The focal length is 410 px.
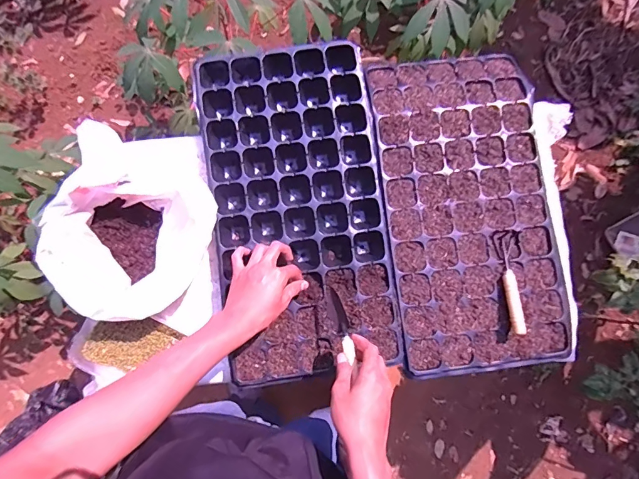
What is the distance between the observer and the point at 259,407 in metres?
1.225

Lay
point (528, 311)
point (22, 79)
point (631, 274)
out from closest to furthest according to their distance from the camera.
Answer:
1. point (528, 311)
2. point (631, 274)
3. point (22, 79)

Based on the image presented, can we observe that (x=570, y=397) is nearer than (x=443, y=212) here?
No

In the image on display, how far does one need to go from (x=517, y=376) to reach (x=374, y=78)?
3.946ft

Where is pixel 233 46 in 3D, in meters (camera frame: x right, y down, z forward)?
(-0.175, -0.390, 0.825)

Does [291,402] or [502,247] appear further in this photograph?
[291,402]

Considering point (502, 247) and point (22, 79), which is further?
point (22, 79)

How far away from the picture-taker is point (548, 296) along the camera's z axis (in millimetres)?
674

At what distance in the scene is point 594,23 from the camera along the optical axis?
1587 millimetres

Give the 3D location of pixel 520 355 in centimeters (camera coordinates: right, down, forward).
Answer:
(31.8, 18.3, 66.4)

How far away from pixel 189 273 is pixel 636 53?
181.6 centimetres

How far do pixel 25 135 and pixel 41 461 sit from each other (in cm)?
145.3

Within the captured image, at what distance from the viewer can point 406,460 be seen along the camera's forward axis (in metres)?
1.426

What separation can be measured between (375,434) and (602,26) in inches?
71.42

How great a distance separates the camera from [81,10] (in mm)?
1547

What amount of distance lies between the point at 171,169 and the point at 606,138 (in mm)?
1557

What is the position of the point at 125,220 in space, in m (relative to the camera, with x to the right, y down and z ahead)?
(-0.323, -0.032, 0.669)

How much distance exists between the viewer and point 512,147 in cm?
69.1

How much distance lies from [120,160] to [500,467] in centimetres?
157.7

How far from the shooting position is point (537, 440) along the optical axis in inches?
59.22

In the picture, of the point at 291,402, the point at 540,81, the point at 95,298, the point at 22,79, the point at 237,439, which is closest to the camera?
the point at 237,439

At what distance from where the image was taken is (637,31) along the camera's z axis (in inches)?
62.14

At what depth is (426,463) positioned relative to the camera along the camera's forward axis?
1.439 meters
